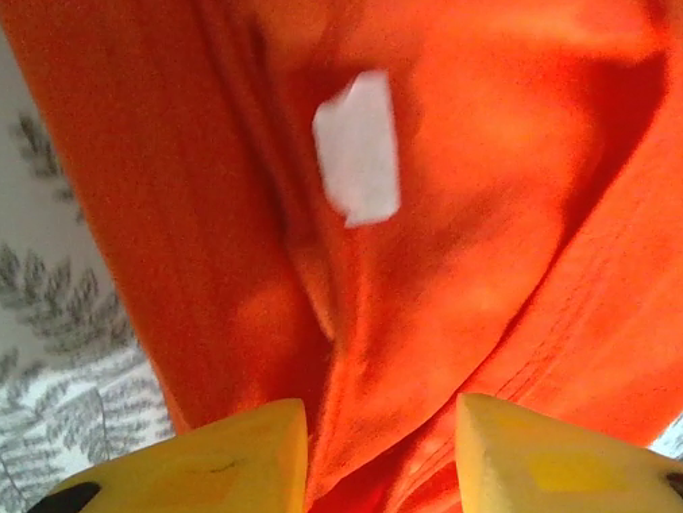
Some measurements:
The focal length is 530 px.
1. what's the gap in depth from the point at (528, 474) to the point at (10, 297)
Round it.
3 centimetres
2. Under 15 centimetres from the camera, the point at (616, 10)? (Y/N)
Y
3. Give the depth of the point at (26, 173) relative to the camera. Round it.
9 centimetres
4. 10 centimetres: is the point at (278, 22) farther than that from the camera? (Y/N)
N
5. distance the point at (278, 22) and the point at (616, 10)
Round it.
6 centimetres
